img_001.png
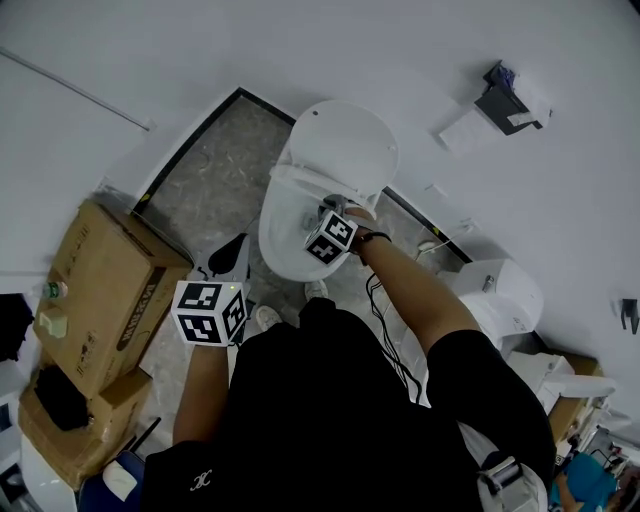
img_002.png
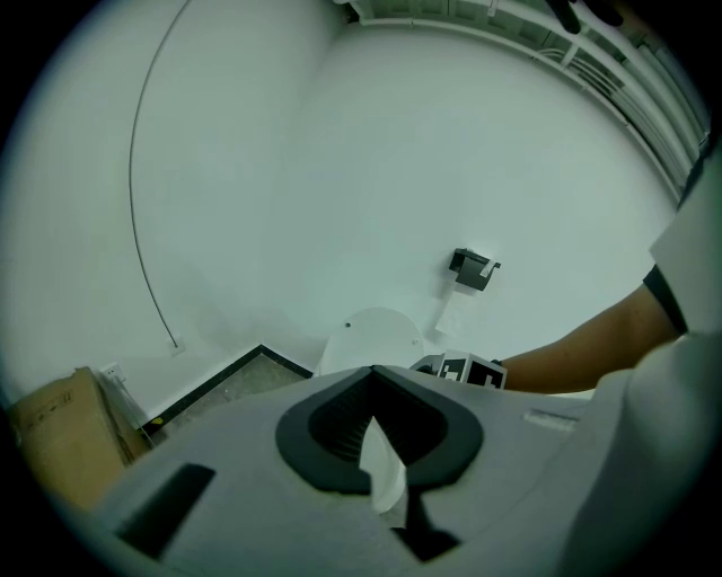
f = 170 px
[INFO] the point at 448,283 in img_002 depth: 72 cm
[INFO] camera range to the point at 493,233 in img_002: 61 cm
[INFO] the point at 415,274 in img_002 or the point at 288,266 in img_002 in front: the point at 415,274 in img_002
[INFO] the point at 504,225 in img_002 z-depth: 59 cm
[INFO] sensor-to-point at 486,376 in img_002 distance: 15 cm
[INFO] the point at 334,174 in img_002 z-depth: 73 cm
